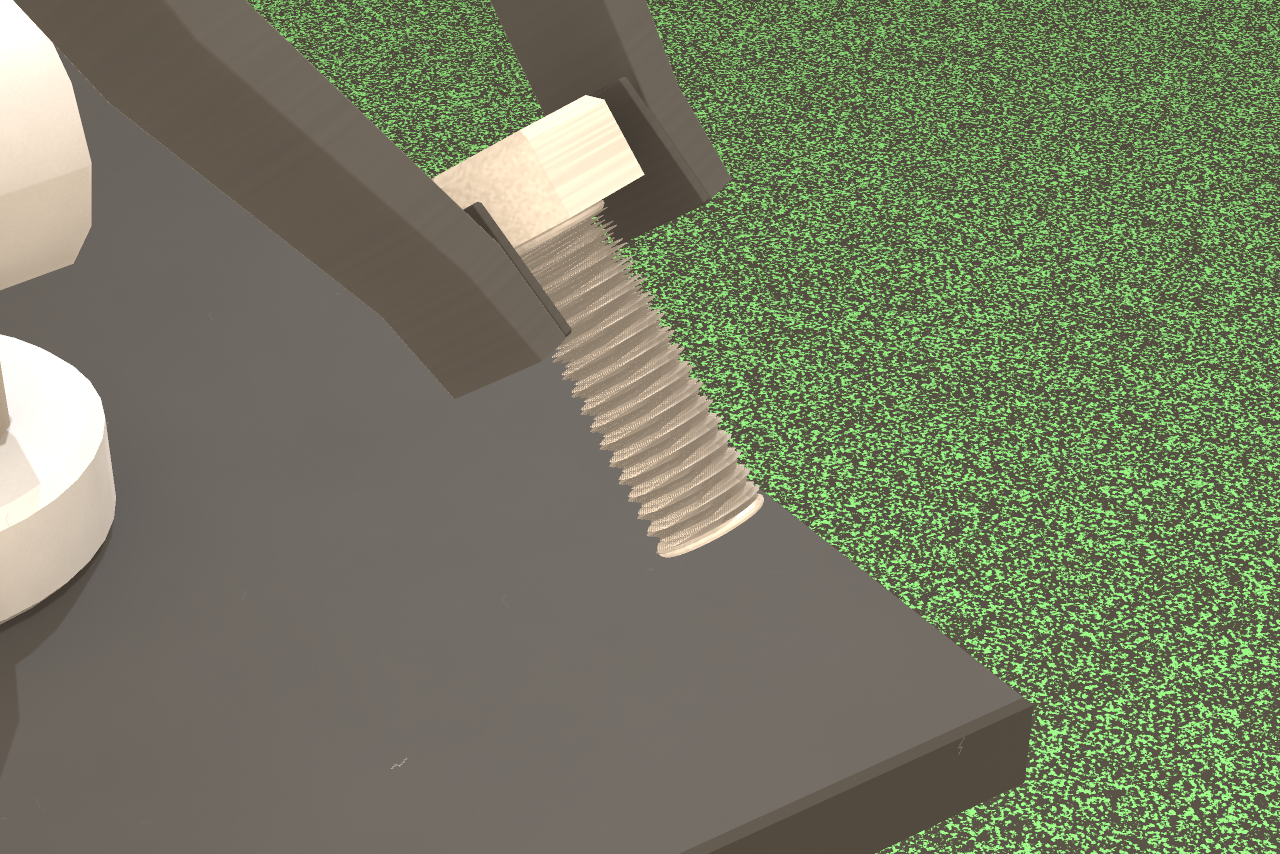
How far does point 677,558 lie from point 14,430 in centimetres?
18.6

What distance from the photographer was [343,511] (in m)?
0.694

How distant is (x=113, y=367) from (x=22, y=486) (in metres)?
0.125

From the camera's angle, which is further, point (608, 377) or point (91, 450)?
point (91, 450)

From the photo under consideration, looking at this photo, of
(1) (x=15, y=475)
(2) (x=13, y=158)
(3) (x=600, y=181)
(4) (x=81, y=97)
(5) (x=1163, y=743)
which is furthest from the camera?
(5) (x=1163, y=743)

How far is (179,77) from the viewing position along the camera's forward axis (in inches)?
13.50

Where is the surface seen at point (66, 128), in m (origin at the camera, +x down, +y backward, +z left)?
(-0.076, -0.615, 0.146)

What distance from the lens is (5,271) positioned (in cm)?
62.9

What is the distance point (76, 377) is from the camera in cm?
68.9

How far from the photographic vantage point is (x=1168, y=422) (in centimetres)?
243.4

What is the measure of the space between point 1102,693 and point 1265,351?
2.081 feet

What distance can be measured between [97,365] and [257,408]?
0.195 ft

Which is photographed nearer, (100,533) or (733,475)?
(733,475)

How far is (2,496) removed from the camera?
2.093ft

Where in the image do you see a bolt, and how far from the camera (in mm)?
(610,321), 380 mm

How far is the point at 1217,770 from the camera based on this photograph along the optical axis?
198.1 centimetres

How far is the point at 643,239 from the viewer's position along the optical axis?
276.4cm

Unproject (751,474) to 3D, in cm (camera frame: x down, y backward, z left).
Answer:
(4.6, -235.2, -10.8)
